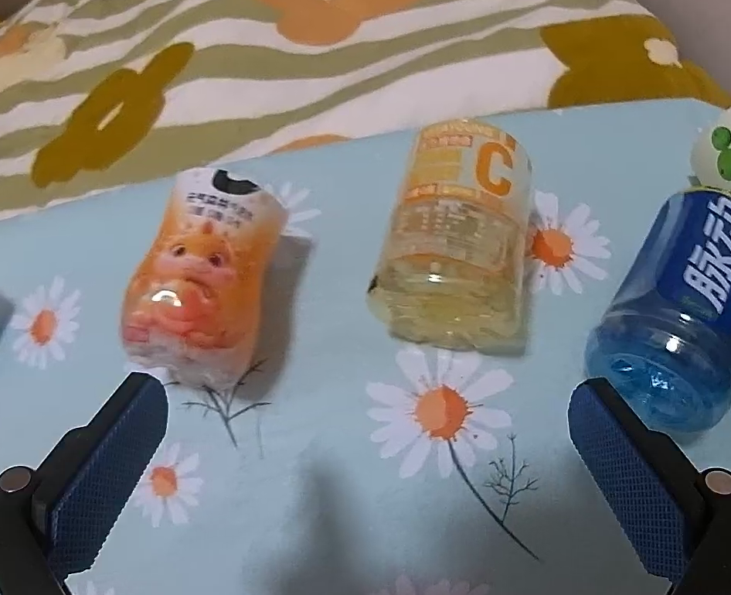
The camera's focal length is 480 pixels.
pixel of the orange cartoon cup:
column 201, row 284
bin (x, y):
Can't see any bin
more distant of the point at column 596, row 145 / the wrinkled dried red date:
Wrinkled dried red date not visible
